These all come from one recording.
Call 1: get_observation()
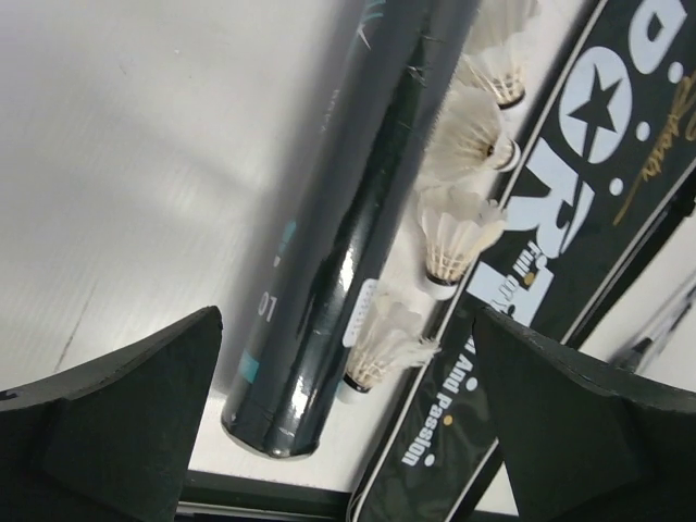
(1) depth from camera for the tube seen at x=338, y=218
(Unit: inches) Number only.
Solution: 9.4
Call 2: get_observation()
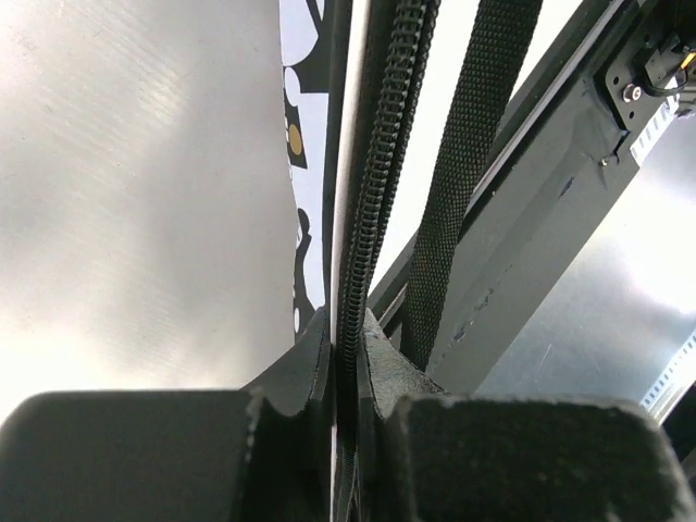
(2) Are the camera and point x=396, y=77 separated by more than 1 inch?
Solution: yes
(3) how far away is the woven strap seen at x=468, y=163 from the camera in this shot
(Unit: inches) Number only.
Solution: 4.2
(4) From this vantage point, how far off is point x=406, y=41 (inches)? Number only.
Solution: 2.9
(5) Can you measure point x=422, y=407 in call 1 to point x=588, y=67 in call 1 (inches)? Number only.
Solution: 12.8
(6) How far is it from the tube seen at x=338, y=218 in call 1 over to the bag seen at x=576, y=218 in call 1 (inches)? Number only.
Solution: 10.9
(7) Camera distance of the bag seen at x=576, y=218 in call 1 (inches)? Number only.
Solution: 15.8
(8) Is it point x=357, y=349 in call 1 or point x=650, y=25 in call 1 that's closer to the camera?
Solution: point x=357, y=349 in call 1
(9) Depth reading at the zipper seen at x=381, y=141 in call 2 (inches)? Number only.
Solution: 3.2
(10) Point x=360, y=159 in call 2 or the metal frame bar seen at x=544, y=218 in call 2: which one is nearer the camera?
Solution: point x=360, y=159 in call 2
